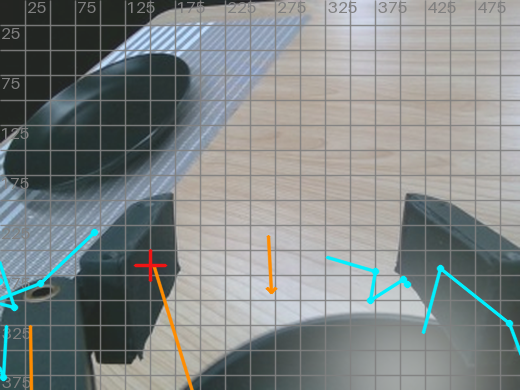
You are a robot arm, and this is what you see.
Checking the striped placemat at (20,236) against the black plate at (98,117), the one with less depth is the striped placemat.
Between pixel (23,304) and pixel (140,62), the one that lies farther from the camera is pixel (140,62).
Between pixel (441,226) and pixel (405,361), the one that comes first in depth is pixel (441,226).
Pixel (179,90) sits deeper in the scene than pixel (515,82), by 10.6 cm.
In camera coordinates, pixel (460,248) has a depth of 7.5 cm.
